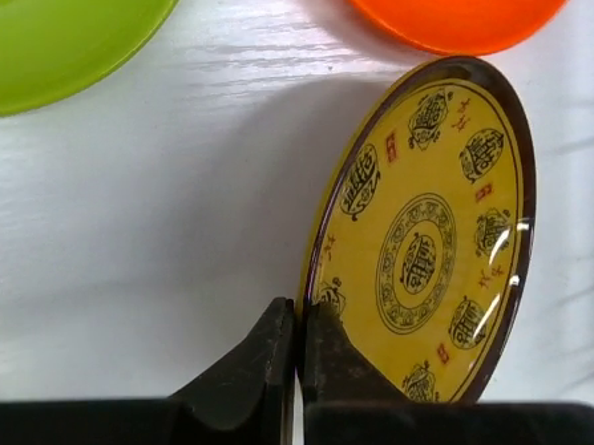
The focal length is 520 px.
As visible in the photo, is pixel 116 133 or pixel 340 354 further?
pixel 116 133

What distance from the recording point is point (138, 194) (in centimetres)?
18.1

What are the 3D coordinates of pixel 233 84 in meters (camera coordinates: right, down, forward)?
(-0.022, -0.048, 0.186)

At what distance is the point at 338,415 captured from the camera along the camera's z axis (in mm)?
33

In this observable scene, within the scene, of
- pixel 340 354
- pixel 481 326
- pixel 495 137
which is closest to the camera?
pixel 340 354

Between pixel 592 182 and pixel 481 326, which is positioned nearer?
pixel 481 326

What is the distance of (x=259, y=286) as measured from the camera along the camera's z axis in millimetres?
205

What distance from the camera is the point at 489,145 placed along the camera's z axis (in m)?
0.20

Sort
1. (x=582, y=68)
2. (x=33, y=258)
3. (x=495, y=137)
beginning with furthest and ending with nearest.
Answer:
1. (x=582, y=68)
2. (x=495, y=137)
3. (x=33, y=258)

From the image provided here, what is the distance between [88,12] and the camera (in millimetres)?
157

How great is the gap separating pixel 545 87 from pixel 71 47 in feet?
0.66

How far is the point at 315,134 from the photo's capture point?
0.20 meters

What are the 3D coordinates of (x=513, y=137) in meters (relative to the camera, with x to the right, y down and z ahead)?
(0.088, -0.034, 0.207)

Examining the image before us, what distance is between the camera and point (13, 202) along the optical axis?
6.57 inches

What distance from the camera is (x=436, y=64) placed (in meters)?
0.17

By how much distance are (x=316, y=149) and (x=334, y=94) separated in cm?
2.2

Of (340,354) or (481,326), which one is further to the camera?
(481,326)

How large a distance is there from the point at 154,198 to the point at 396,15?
11.1cm

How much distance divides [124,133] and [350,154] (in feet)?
0.25

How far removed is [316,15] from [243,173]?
6.3 centimetres

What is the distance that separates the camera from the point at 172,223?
18.7 cm

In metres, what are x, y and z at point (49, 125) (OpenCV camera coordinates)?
(-0.077, -0.030, 0.167)

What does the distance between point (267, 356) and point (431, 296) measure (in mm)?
128
